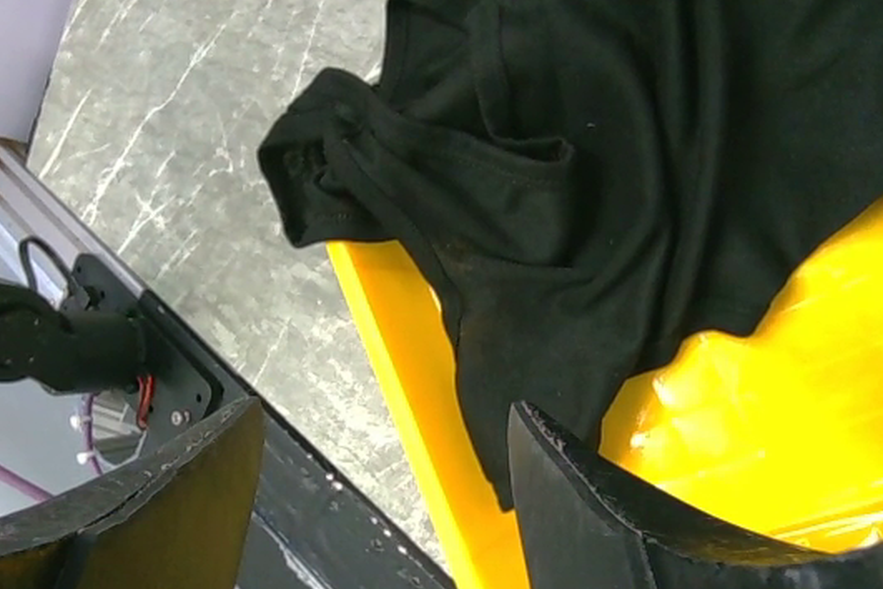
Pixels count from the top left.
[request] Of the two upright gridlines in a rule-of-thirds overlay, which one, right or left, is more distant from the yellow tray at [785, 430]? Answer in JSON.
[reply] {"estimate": "left"}
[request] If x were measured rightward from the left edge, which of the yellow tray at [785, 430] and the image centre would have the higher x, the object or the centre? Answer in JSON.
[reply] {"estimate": "the object"}
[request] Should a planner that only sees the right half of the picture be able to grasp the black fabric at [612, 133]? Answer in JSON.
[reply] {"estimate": "yes"}
